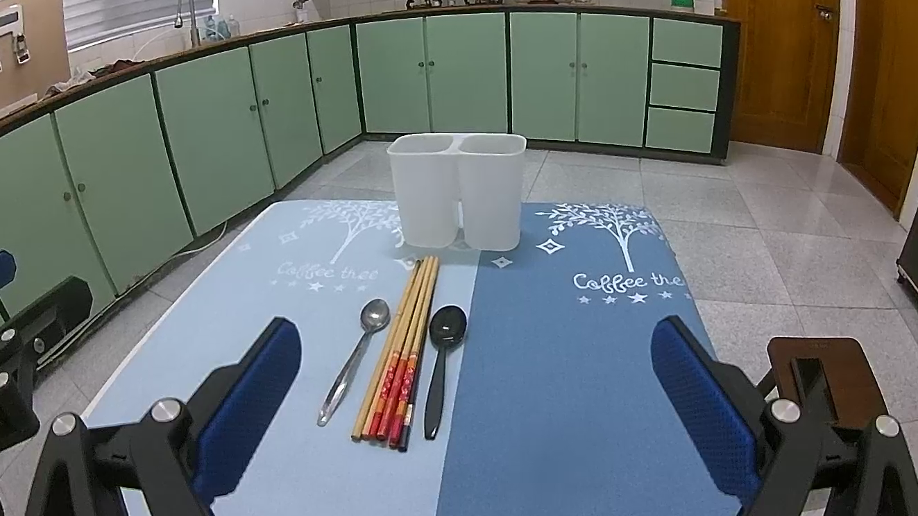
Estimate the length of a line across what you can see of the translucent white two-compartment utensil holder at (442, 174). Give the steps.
True size ≈ 14.3 cm
Edge pixels: (394, 187), (521, 193)
Size in pixels = sqrt((521 - 394)^2 + (193 - 187)^2) = 127 px
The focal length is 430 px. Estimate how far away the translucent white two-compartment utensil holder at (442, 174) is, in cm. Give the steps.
Depth = focal length * true size / size in pixels = 430 * 14.3 / 127 = 48.4 cm
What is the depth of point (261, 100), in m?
1.692
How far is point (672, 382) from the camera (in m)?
0.093
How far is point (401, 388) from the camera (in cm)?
31.2
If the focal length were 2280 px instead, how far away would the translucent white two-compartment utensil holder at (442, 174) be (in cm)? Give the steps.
Depth = focal length * true size / size in pixels = 2280 * 14.3 / 127 = 256.7 cm
